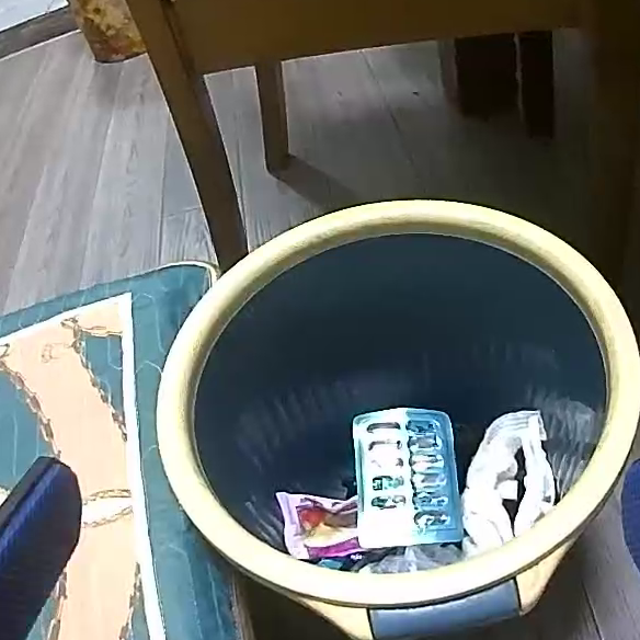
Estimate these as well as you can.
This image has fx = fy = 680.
A snug case is made for the round bin at column 454, row 308 and another for the blue packet at column 404, row 452. Which case should the gripper reach for to store the blue packet at column 404, row 452, the smaller box or the bigger box? Answer in JSON.
Answer: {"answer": "the smaller box"}
To tow the white tissue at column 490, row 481 toward the nearer side edge of the picture, do you pull it left? Answer in JSON.
Answer: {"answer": "no"}
Suppose the robot's fingers can barely span the round bin at column 454, row 308. Would they span the blue packet at column 404, row 452? Answer in JSON.
Answer: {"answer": "yes"}
